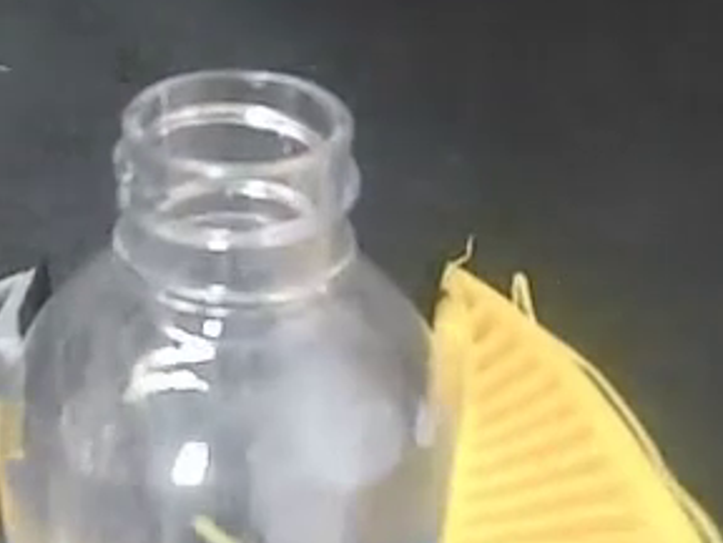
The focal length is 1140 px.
The range from the camera to pixel x=305, y=448 is 4.2 inches.
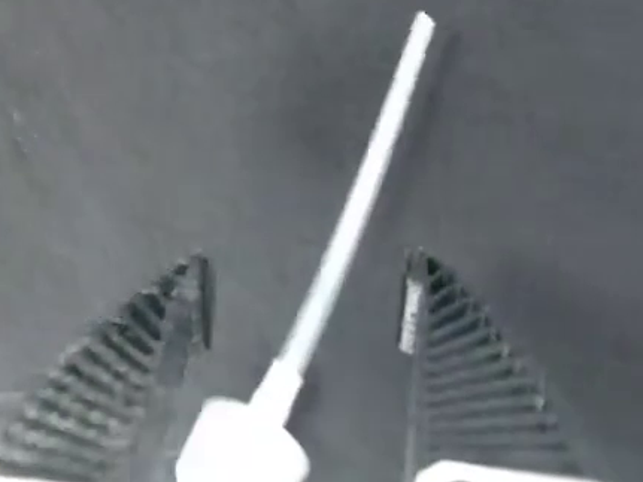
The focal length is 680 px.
The range from the camera to pixel x=103, y=135 is 5.8 inches.
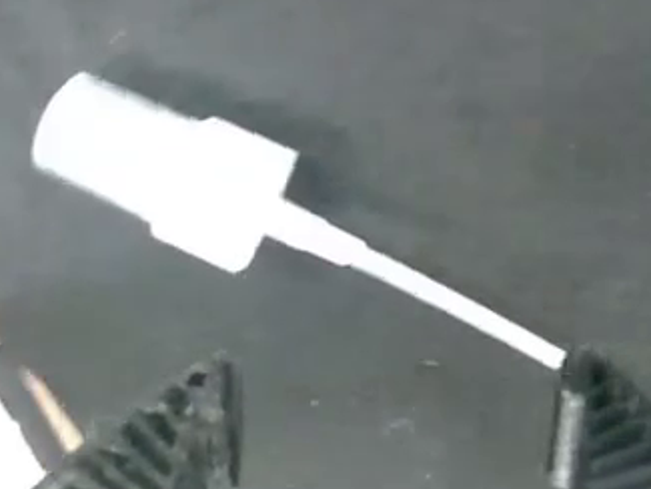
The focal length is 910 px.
The range from the camera to pixel x=19, y=229 is 7.2 inches.
